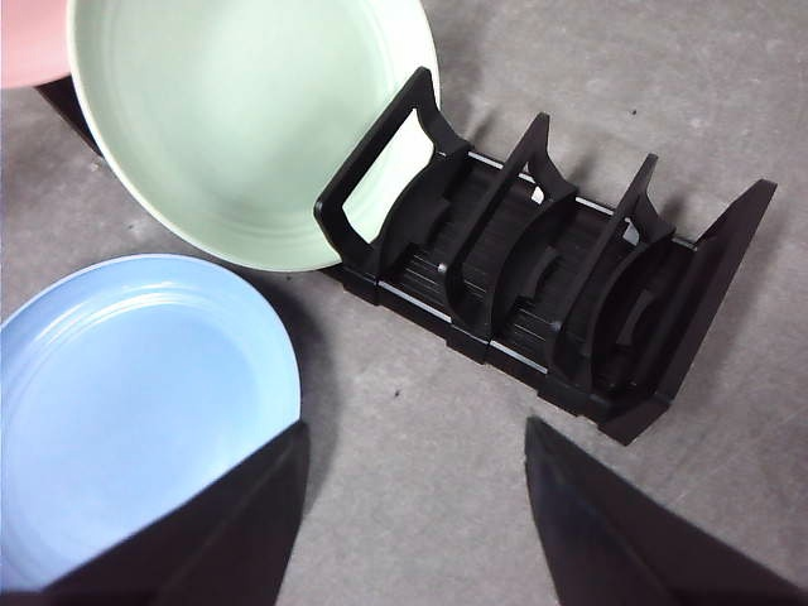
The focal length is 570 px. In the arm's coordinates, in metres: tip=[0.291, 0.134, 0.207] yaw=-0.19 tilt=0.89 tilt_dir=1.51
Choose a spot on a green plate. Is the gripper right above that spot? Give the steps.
Green plate: at (248, 119)
Going straight down, the gripper lands at: (470, 539)
Offset right in the image ~ -0.103 m
Offset up in the image ~ 0.197 m
Image right, in the arm's axes = (cos(yaw), sin(yaw)) = (cos(-0.19), sin(-0.19)) = (0.982, -0.189)
Image up, in the arm's axes = (-sin(yaw), cos(yaw)) = (0.189, 0.982)
Move = offset right * image right + offset up * image up = -0.103 * (0.982, -0.189) + 0.197 * (0.189, 0.982) = (-0.064, 0.213) m
New position = tip + move = (0.291, 0.134) + (-0.064, 0.213) = (0.227, 0.347) m
Length of the move = sqrt((-0.064)**2 + 0.213**2) = 0.222 m
Lined up (within 0.02 m)? 0.222 >= 0.02, so no
